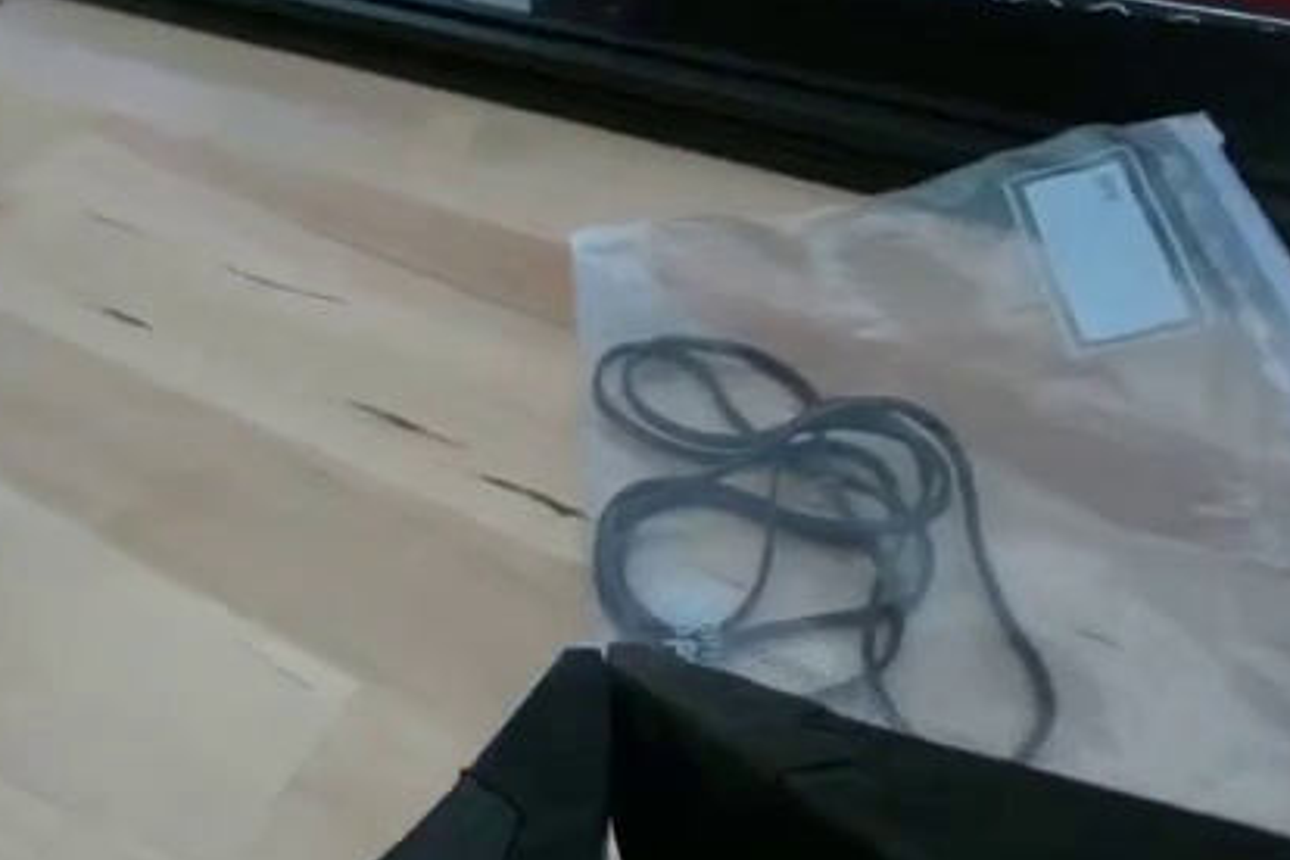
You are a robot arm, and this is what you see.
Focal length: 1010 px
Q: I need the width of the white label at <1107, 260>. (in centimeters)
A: 2.5 cm
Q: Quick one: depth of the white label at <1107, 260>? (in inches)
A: 8.7 in
